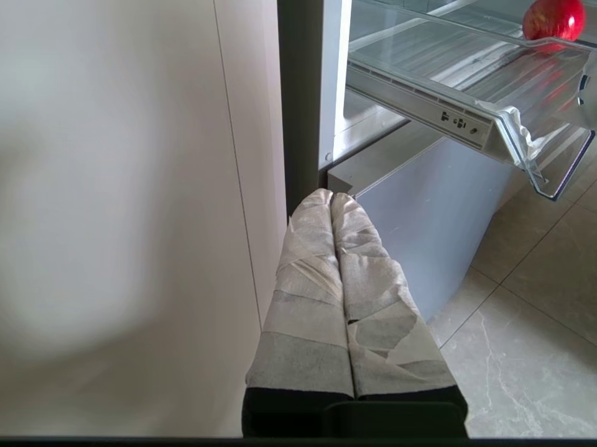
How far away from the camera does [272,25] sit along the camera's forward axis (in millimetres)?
385

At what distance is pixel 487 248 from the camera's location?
5.092ft

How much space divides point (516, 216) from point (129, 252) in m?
1.616

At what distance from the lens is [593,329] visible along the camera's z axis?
1.333 meters

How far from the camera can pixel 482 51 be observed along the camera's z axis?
26.32 inches

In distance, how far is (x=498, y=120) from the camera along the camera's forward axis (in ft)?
1.322

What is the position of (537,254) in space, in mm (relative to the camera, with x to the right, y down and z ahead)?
(884, 116, 1532)

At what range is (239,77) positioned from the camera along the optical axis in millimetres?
391

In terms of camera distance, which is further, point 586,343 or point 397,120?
point 586,343

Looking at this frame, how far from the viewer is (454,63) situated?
0.623 meters

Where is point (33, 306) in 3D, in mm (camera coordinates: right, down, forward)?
(-245, 76, 372)

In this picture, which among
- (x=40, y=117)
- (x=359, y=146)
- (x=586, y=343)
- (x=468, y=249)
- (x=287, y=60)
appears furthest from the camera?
(x=586, y=343)

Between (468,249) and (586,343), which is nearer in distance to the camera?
(468,249)

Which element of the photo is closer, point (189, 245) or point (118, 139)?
point (118, 139)

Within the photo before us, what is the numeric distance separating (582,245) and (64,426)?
5.668 feet

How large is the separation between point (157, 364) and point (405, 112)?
0.460 meters

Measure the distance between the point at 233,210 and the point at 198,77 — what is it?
0.174m

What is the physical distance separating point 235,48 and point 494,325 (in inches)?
51.00

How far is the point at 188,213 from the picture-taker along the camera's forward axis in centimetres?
44.4

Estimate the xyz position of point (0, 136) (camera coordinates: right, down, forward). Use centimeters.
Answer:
(-20.7, -6.0, 28.1)

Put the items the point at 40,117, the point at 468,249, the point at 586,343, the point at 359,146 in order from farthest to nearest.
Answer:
the point at 586,343
the point at 468,249
the point at 359,146
the point at 40,117

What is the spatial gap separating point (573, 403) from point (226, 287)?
1162 millimetres

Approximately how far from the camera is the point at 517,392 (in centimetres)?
120.7
